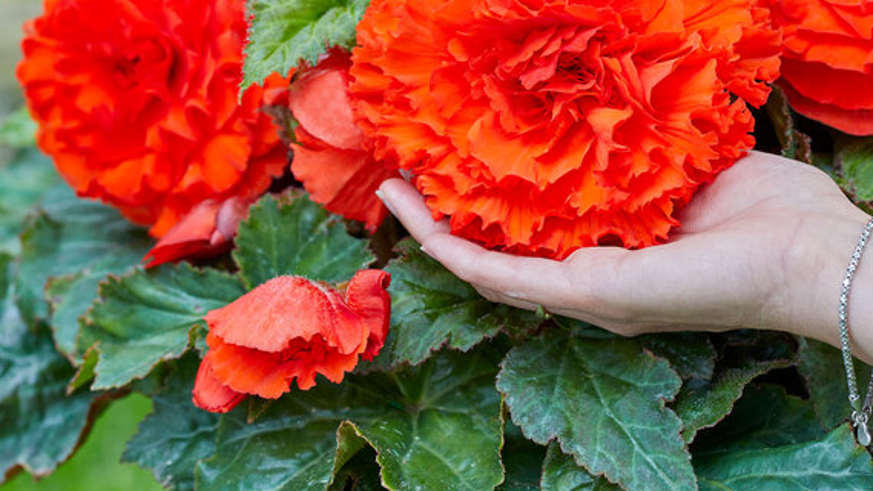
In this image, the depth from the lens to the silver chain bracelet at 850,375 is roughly 77.6 centimeters.
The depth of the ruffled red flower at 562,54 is 74.9 centimeters.
